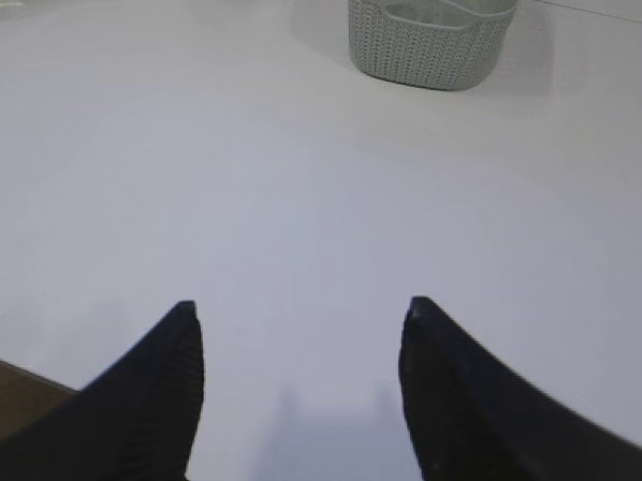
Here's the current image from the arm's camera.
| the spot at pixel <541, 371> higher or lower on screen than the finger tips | Lower |
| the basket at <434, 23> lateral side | Right |
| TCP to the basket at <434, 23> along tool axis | 374 mm |
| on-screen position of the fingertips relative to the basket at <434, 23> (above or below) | Below |
